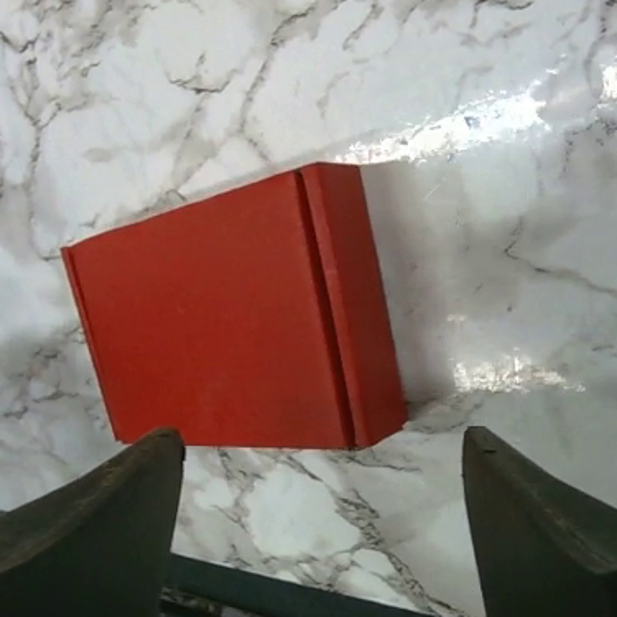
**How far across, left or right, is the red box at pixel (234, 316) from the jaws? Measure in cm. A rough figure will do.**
From here, 3 cm to the left.

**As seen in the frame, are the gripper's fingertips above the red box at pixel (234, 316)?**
No.

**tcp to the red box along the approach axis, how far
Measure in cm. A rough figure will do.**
6 cm in the pointing direction.

